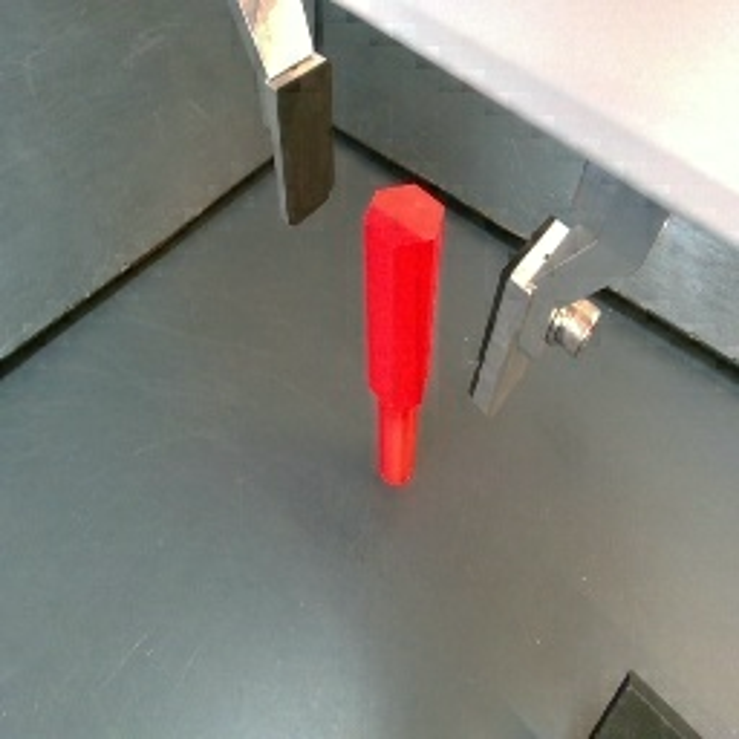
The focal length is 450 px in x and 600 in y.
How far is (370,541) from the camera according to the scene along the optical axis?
0.184 meters

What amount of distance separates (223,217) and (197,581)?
0.594 ft

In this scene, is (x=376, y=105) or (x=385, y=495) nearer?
(x=385, y=495)

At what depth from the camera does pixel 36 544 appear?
187mm

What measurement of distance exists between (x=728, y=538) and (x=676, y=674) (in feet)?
0.172

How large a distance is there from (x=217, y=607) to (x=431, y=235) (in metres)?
0.132

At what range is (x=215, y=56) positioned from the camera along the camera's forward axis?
0.958 feet

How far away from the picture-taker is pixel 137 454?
20.7cm

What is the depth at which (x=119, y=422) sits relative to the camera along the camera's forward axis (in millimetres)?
217

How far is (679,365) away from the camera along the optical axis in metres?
0.224

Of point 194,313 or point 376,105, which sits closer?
point 194,313

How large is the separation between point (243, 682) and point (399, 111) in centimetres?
26.5

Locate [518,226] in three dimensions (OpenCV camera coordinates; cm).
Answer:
(9.3, -6.5, 26.7)

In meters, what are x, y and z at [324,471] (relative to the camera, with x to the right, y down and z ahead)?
(-0.016, 0.033, 0.201)

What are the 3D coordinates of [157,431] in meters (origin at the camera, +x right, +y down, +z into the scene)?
(-0.096, 0.021, 0.213)

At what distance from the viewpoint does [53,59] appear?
0.798 feet

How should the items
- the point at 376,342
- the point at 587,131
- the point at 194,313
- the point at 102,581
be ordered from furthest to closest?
the point at 194,313 → the point at 102,581 → the point at 376,342 → the point at 587,131

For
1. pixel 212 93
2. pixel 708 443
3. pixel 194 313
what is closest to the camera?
pixel 708 443

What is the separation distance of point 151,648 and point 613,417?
0.210 m

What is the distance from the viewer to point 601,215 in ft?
0.308

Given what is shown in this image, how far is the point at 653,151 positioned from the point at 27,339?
279 mm

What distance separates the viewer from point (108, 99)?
258mm

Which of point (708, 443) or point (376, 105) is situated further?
point (376, 105)
